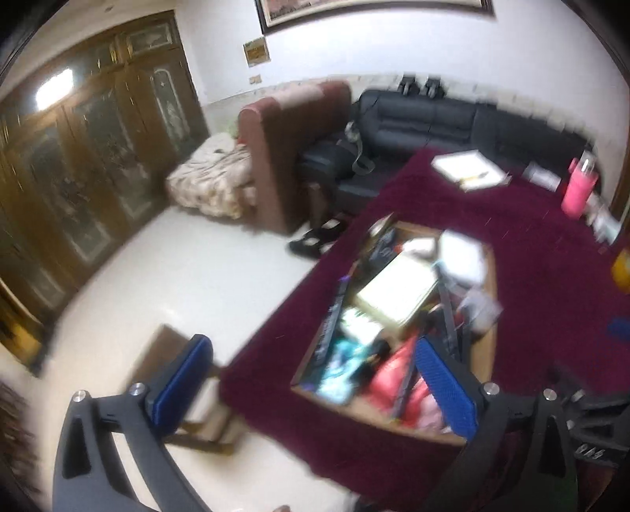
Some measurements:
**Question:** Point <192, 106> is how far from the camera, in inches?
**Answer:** Looks like 90.1 inches.

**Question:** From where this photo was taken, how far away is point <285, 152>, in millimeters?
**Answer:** Somewhere near 1290 millimeters.

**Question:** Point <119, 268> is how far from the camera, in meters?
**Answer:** About 1.874 meters from the camera.

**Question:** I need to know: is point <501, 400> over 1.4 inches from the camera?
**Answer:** yep

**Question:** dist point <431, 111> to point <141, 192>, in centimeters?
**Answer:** Around 293.4 centimeters.

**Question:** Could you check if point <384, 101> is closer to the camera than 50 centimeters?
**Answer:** nope

